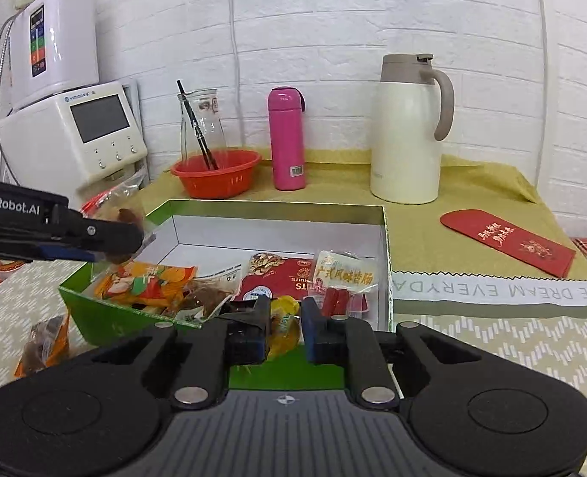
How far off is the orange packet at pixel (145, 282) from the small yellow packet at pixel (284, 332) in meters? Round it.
Approx. 0.21 metres.
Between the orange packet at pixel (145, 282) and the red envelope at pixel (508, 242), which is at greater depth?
The red envelope.
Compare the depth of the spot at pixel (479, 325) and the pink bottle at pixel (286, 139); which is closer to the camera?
The spot at pixel (479, 325).
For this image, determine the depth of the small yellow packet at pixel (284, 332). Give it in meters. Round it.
Approx. 0.13 metres.
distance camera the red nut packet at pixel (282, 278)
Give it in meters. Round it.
Approx. 0.33 metres.
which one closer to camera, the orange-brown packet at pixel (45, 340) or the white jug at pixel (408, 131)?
The orange-brown packet.
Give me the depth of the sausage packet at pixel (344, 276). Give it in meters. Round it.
Approx. 0.28 metres.
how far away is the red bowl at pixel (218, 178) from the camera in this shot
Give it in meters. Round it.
Approx. 0.56 metres.
